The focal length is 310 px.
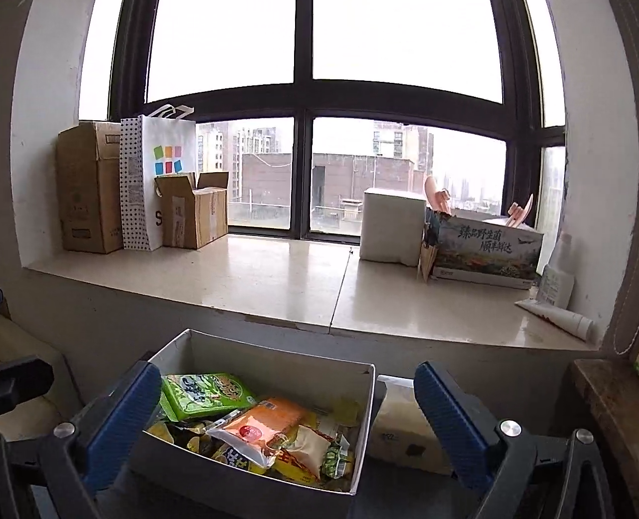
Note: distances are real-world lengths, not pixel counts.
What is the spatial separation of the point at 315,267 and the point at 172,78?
3.111ft

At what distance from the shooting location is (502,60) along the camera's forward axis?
0.721 metres

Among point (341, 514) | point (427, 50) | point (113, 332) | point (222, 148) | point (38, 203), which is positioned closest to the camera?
point (341, 514)

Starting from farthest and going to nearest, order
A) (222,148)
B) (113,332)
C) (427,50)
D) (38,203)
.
(222,148) → (427,50) → (38,203) → (113,332)

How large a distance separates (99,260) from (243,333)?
522mm

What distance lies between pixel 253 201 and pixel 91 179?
0.551 meters

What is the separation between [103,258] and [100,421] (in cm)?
83.9

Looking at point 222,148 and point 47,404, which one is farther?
point 222,148

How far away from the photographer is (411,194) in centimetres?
81.0

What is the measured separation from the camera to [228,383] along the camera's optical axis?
394mm

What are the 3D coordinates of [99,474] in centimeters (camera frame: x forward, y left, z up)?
(5.2, 5.8, -5.9)

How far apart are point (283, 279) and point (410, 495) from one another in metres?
0.483

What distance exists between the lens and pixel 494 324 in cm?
50.4

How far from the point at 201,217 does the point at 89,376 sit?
0.579 meters

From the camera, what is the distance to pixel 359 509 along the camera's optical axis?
10.94 inches

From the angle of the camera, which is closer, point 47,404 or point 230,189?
point 47,404

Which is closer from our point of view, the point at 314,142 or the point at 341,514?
the point at 341,514

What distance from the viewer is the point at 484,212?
0.886 meters

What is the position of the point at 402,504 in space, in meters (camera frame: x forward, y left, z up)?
(0.283, -0.115, -0.300)

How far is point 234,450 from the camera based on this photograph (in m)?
0.286

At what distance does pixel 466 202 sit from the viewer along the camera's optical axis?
0.930m

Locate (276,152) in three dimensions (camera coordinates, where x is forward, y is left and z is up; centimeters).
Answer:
(98.2, 13.7, 36.1)

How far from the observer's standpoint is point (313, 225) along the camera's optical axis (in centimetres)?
103.7
